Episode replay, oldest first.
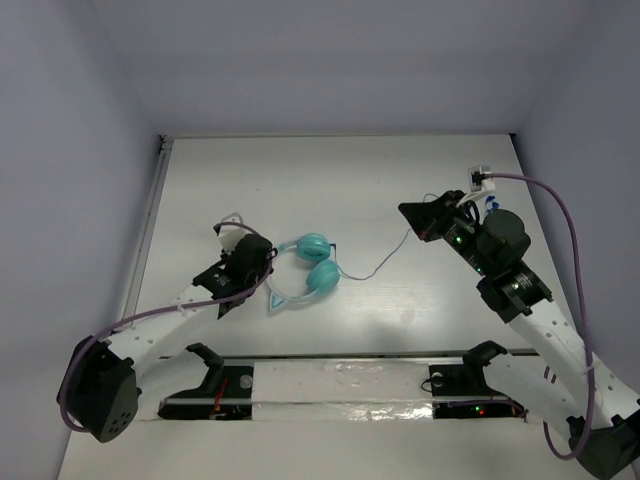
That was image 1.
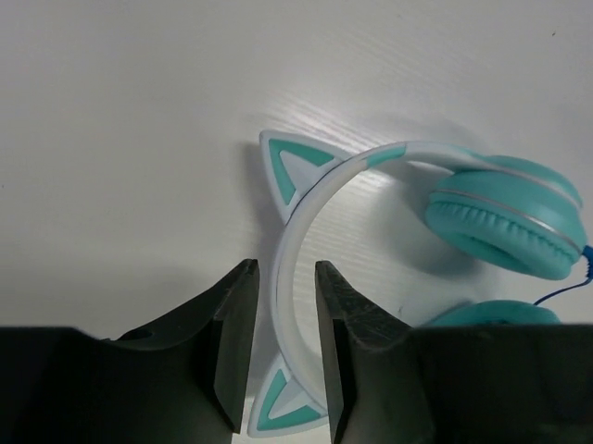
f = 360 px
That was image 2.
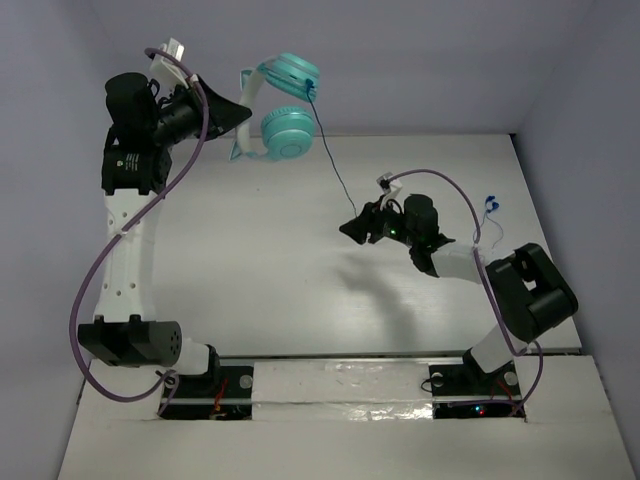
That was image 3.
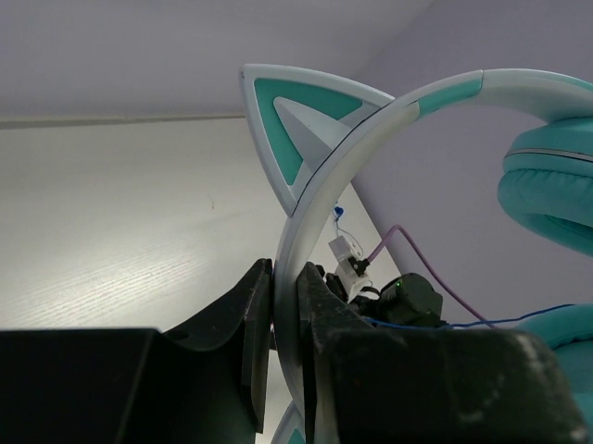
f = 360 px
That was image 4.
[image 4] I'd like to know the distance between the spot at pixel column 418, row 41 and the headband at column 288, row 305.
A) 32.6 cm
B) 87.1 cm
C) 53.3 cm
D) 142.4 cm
B

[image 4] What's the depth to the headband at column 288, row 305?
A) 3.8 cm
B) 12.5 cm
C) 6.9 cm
B

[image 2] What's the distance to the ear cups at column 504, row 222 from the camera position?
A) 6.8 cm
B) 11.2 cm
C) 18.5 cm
C

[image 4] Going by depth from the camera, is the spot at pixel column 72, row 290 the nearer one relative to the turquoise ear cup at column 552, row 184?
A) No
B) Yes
A

